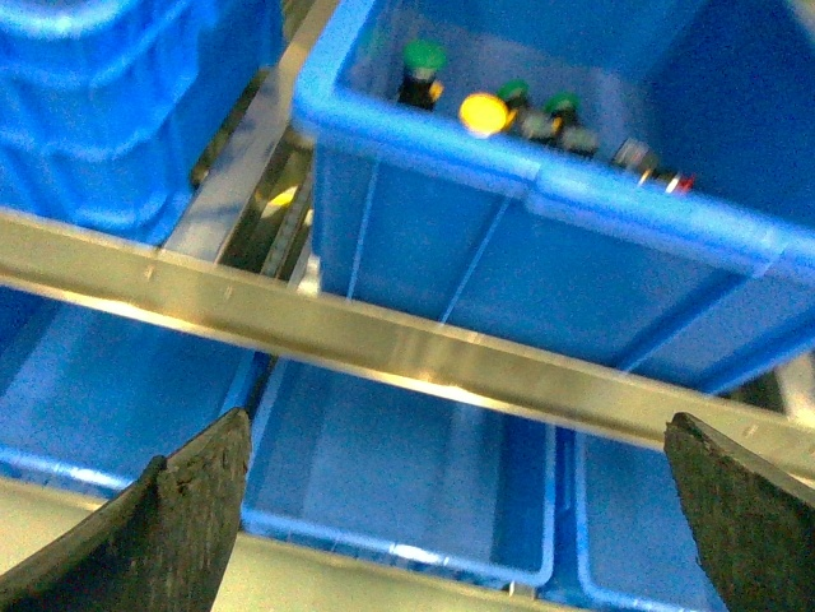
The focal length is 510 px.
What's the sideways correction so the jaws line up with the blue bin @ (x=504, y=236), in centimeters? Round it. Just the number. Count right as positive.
+4
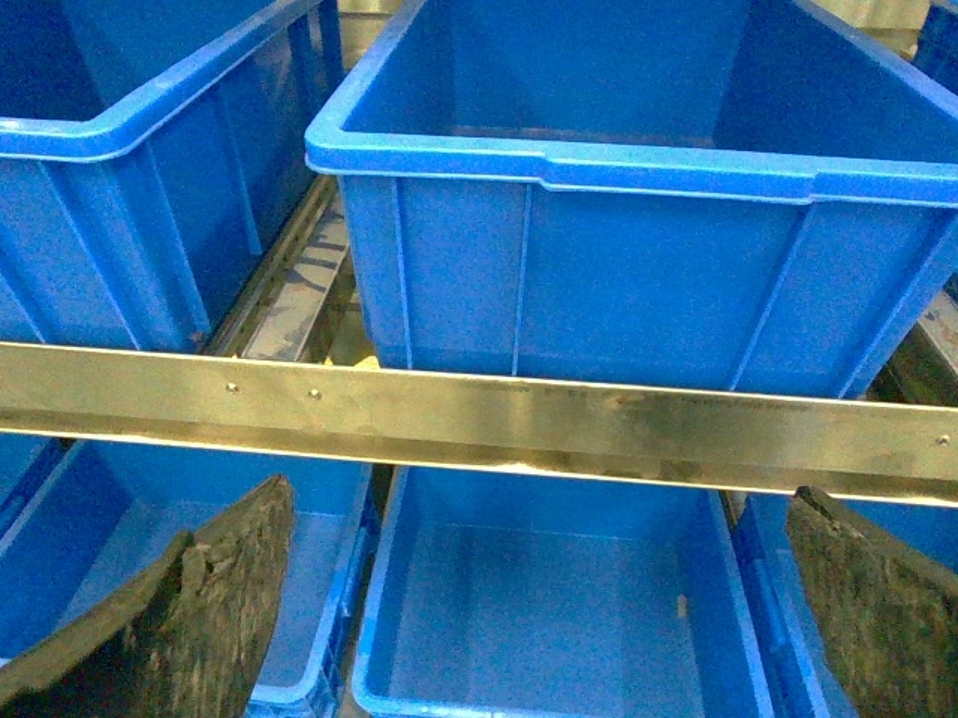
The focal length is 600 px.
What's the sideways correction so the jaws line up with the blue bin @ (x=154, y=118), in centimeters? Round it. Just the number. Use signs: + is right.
-18
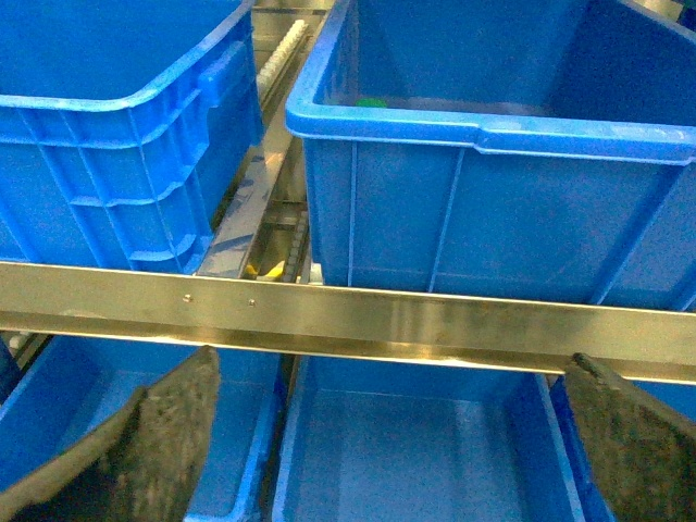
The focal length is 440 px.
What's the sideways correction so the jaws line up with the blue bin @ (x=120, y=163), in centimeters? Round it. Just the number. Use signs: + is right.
-17
